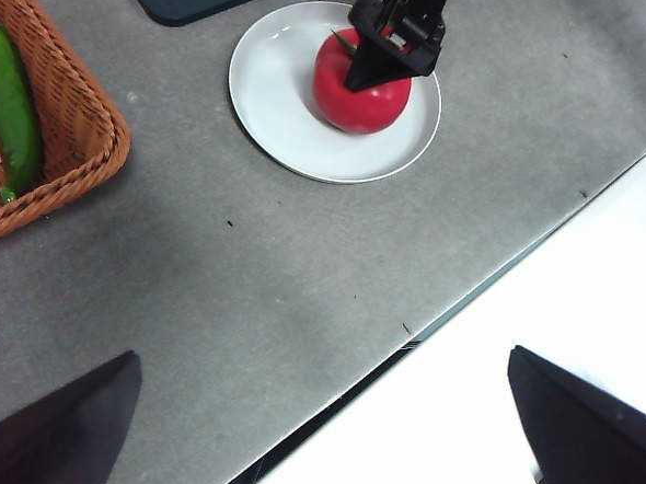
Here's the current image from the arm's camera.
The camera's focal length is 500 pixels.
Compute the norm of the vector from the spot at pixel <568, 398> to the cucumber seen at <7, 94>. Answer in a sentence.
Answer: The distance is about 39.6 cm.
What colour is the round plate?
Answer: White
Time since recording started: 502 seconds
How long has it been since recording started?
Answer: 502 seconds
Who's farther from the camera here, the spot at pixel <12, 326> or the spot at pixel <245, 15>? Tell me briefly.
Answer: Probably the spot at pixel <245, 15>.
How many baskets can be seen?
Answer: There is one basket.
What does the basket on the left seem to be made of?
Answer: Woven wicker or rattan
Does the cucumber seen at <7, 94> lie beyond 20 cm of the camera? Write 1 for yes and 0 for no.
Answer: 1
